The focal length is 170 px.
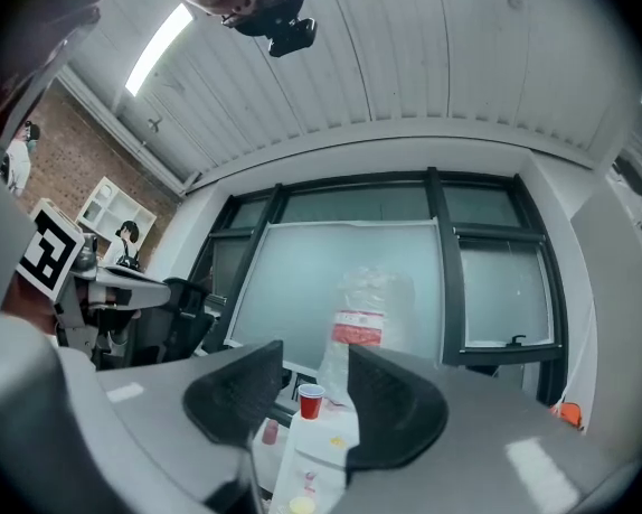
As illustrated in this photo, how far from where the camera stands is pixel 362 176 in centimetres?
162.6

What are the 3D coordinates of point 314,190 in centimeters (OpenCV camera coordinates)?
(-6.9, -77.7, 191.3)

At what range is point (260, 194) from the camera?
217.5 cm

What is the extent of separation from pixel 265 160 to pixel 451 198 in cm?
198.8

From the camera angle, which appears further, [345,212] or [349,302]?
[345,212]

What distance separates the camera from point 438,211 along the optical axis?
1.11 meters

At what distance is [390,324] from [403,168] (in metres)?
1.56

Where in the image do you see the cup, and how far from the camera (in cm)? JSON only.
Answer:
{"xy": [310, 401], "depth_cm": 35.5}

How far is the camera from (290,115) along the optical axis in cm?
142.9

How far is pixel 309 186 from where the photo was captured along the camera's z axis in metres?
1.87

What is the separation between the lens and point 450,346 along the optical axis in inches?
29.62

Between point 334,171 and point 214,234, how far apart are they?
1.68 m

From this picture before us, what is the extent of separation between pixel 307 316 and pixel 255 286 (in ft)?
1.97

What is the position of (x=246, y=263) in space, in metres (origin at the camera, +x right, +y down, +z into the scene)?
(-0.718, 0.063, 1.545)

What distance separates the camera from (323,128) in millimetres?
1512

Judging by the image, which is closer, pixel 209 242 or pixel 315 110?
pixel 315 110

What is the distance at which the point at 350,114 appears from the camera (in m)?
1.33

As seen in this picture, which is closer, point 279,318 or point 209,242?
point 279,318
